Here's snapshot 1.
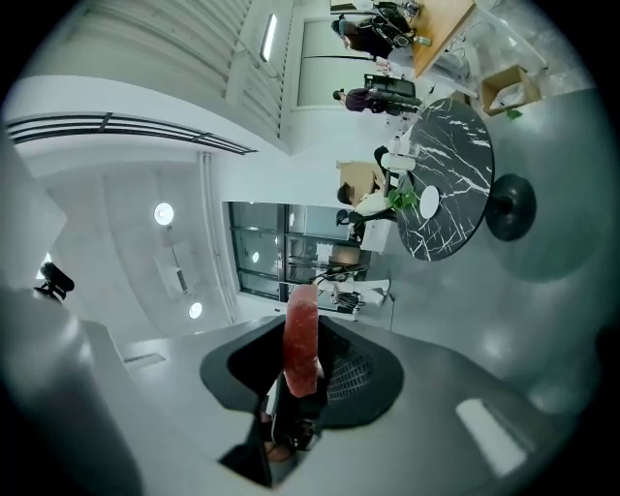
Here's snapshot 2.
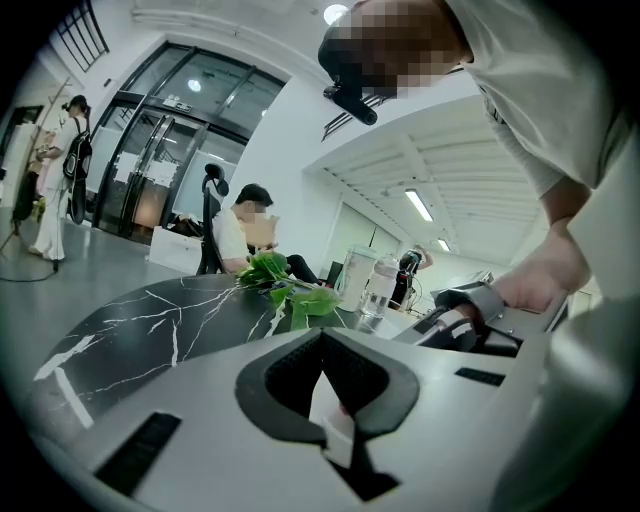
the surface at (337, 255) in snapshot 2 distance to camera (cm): 404
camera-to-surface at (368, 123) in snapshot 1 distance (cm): 261
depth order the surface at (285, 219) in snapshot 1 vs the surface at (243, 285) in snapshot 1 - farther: surface at (243, 285) in snapshot 1
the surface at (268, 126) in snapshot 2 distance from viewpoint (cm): 237
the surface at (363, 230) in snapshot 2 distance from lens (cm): 440
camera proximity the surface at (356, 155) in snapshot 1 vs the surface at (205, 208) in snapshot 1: surface at (356, 155) in snapshot 1
